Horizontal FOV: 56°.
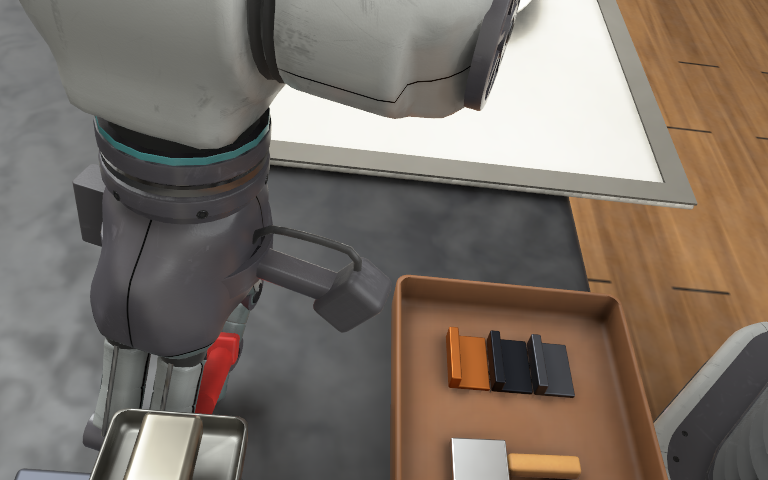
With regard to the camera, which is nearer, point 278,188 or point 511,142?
point 278,188

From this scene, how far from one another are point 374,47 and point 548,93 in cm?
47.4

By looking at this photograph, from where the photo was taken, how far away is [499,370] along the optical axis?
1.353ft

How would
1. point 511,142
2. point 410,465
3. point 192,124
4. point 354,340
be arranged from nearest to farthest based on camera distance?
point 192,124
point 410,465
point 354,340
point 511,142

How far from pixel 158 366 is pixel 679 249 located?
151.9 cm

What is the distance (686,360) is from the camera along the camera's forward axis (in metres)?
1.397

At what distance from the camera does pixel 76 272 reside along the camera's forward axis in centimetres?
43.9

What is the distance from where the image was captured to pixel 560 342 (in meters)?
0.446

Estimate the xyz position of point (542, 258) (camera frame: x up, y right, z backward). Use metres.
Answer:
(-0.013, 0.109, -0.498)

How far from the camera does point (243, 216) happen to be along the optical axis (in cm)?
26.3

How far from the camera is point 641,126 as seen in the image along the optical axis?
60.8cm

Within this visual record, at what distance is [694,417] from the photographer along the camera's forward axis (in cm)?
100.5

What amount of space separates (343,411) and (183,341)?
6.05 inches

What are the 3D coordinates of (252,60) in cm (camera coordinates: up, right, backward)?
(5.0, -3.6, -20.1)

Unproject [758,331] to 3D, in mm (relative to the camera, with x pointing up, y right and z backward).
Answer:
(-142, 583, -1128)

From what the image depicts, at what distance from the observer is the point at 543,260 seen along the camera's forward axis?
497 millimetres

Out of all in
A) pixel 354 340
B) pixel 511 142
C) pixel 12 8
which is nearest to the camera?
pixel 354 340

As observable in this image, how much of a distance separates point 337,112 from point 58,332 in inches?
10.41

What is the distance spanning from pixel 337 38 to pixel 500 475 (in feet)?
0.877

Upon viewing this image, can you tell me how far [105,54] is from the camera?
0.672ft

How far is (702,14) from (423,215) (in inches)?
88.79

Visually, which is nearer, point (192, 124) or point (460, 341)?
point (192, 124)

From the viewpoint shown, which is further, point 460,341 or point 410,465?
point 460,341
